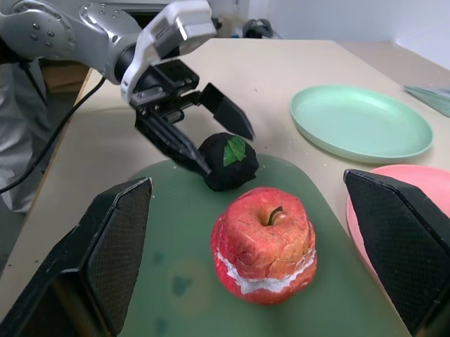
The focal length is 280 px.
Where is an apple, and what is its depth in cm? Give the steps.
Pixel: (263, 239)
Edge pixels: (239, 196), (286, 298)
Size in the image = √((286 − 239)² + (298 − 196)²) = 112 px
Real size ≈ 7.4 cm
Distance = focal length × real size ÷ size in the image = 280 × 7.4 ÷ 112 = 18.5 cm
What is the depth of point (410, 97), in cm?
49.4
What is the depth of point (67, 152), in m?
0.33
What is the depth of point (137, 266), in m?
0.08
